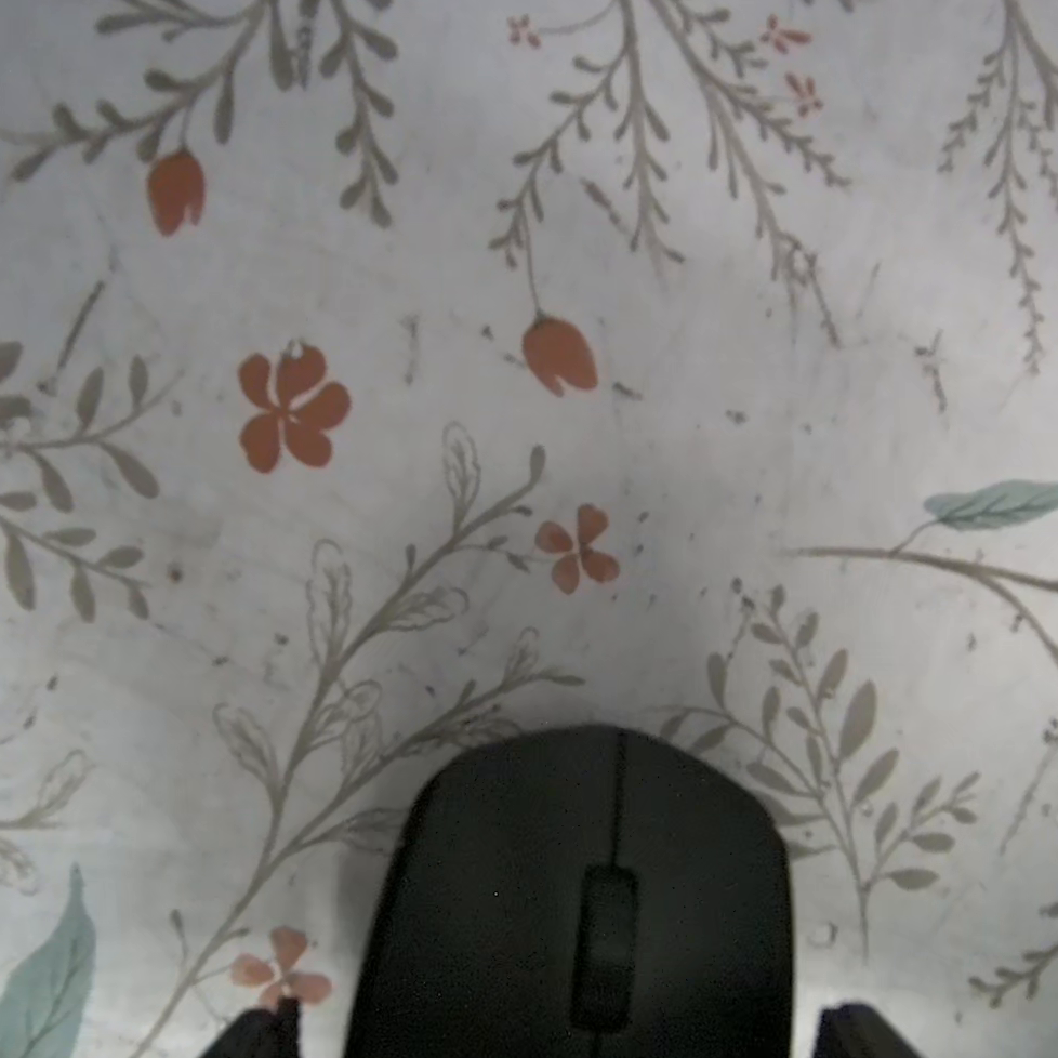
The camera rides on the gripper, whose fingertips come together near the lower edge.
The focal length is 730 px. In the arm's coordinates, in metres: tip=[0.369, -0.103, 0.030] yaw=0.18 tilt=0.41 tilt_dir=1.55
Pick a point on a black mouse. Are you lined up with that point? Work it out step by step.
Black mouse: pixel (567, 995)
Spot straight below the gripper: (547, 1042)
Gap right in the picture ≈ 0.002 m
Gap up in the picture ≈ 0.011 m
Picture right, in the arm's axes = (cos(yaw), sin(yaw)) = (cos(0.18), sin(0.18)) = (0.984, 0.179)
Picture up, in the arm's axes = (-sin(yaw), cos(yaw)) = (-0.179, 0.984)
Move = gap right · picture right + gap up · picture up = 0.002 · (0.984, 0.179) + 0.011 · (-0.179, 0.984) = (0.000, 0.011) m
Goal = tip + move = (0.369, -0.103) + (0.000, 0.011) = (0.369, -0.092) m
Length of the move = √(0.000² + 0.011²) = 0.011 m
Lined up (within 0.02 m)? 0.011 < 0.02, so yes
